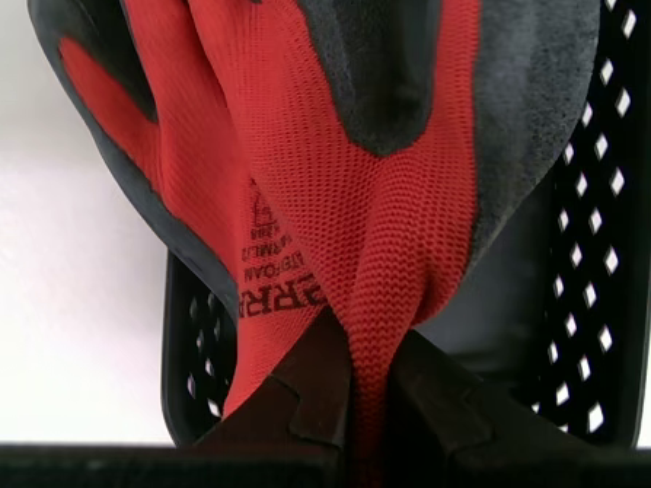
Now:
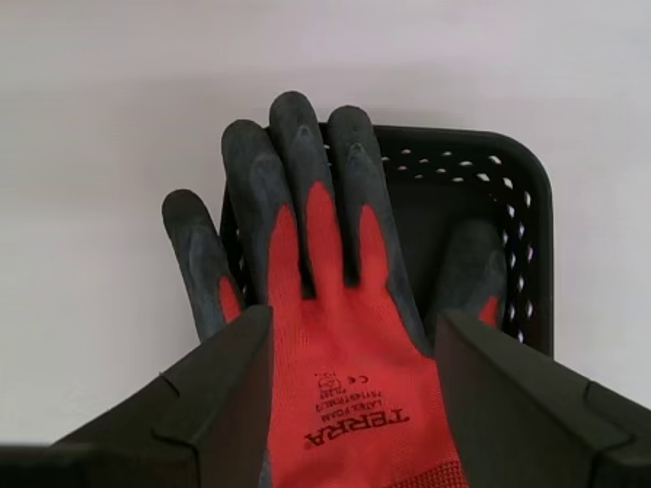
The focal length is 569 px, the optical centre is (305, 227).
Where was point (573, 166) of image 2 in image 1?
out of view
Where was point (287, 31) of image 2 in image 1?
out of view
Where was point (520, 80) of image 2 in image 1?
out of view
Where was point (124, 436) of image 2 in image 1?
on the gripper
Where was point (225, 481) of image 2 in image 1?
on the gripper
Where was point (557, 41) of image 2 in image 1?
out of view
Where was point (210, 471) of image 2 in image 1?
on the gripper
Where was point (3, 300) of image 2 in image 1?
out of view
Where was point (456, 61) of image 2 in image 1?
out of view
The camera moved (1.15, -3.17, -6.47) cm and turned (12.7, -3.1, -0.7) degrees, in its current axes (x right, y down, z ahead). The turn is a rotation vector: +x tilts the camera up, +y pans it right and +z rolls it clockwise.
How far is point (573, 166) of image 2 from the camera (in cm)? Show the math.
Match in image 1: out of view, so can't triangulate
Estimated depth ≈ 28.5 cm
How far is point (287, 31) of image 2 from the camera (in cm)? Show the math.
Match in image 1: out of view, so can't triangulate
Estimated depth ≈ 31.3 cm
